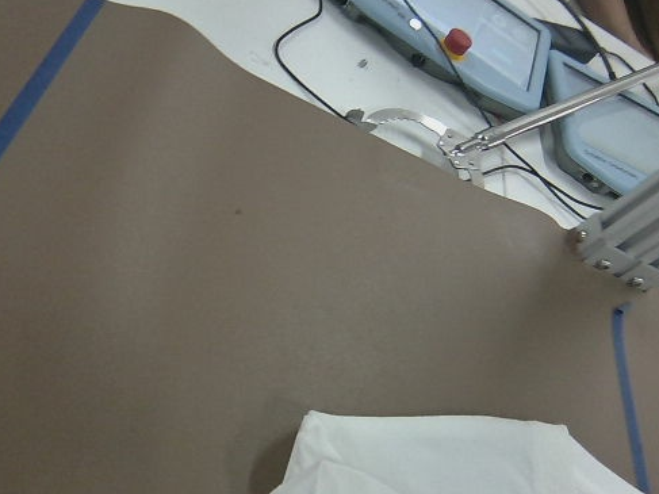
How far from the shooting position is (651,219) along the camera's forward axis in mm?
464

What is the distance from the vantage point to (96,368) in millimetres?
270

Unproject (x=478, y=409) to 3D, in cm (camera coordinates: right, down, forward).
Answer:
(8.9, 9.8, 37.9)

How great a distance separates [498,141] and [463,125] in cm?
8.3

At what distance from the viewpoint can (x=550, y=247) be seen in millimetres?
517

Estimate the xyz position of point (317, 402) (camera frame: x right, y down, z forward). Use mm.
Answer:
(-6, 80, 321)

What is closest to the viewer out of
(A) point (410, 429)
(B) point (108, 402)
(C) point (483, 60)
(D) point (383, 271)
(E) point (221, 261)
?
(B) point (108, 402)

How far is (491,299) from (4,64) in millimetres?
336

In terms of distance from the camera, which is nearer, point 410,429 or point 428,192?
point 410,429

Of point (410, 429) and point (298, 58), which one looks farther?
point (298, 58)

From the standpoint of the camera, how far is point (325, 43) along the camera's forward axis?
28.12 inches

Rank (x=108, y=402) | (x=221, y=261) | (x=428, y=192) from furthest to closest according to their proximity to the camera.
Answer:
(x=428, y=192)
(x=221, y=261)
(x=108, y=402)

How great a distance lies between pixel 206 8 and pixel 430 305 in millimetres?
410

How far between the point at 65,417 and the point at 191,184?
0.503ft

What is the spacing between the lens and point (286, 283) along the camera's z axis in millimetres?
354

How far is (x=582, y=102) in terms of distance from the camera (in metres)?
0.705

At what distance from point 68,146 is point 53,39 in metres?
0.080

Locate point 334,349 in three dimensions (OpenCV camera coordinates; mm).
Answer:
(3, 57, 346)

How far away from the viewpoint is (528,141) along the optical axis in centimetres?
77.6

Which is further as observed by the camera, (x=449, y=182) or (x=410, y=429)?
(x=449, y=182)

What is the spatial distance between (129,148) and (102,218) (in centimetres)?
5.3

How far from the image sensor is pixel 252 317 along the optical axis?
1.079 ft

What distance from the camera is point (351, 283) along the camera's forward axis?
0.381 metres
